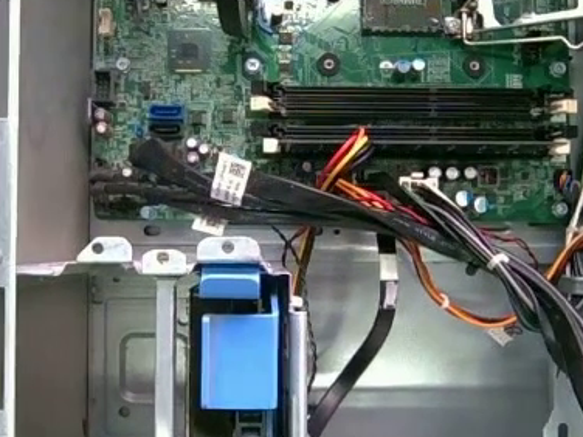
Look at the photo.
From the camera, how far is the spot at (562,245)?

It's 31.5 cm away.

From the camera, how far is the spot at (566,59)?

It's 32.2 cm away.

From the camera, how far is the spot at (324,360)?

It's 32.5 cm away.

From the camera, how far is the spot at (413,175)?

It's 29.6 cm away.

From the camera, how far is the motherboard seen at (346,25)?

It's 31.8 cm away.

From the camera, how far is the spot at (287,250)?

It's 26.8 cm away.

